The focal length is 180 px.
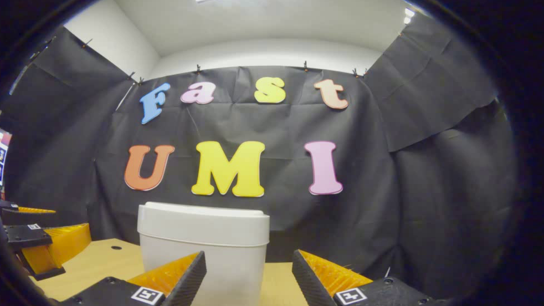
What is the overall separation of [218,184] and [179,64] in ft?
6.24

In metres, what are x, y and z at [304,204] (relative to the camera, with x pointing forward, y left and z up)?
(0.763, -0.153, -0.261)

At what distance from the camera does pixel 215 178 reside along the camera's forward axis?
806 millimetres

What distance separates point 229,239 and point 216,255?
3.2cm

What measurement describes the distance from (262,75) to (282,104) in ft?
1.08

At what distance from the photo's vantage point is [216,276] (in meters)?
0.17

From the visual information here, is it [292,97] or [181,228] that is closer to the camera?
[181,228]

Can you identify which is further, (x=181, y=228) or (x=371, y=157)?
(x=371, y=157)

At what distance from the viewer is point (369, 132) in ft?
2.88

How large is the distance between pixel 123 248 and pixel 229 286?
31.01 inches

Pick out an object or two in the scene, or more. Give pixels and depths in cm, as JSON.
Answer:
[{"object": "bin", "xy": [210, 265], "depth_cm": 17.6}]

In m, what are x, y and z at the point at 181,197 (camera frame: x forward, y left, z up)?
(0.754, 0.444, -0.240)

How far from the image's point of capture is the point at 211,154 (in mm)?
851

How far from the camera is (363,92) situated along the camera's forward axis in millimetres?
965

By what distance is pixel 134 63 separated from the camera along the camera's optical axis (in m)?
1.37

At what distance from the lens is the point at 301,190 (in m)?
0.79

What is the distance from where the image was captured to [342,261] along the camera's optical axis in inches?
26.60

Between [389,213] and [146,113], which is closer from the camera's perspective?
[389,213]
